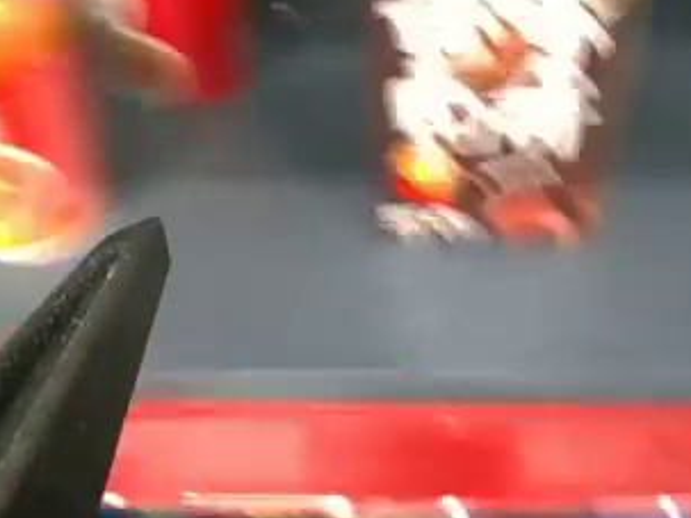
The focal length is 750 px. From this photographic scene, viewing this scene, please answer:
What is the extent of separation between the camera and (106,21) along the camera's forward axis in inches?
15.31

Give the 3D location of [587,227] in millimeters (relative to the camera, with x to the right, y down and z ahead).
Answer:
(101, -13, 303)

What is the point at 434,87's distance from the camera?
0.266 meters

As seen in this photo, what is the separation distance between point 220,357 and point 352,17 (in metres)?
0.279

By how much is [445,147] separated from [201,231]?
4.64 inches

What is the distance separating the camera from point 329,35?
0.480m

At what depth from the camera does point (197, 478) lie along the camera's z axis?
0.878 feet

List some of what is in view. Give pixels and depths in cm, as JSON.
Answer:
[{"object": "brown cookie box", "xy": [493, 55], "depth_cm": 25.5}]

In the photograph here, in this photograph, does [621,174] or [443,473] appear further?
[621,174]

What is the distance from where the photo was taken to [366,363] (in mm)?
267

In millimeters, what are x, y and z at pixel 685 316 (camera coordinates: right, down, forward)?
(130, 21, 274)

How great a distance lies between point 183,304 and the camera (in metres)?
0.300

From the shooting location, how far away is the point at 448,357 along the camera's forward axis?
267mm

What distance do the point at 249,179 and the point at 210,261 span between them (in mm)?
60

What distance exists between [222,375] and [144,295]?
0.158 metres

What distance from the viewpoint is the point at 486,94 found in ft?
0.869

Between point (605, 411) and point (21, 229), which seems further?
point (21, 229)

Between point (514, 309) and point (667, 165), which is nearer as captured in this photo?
point (514, 309)
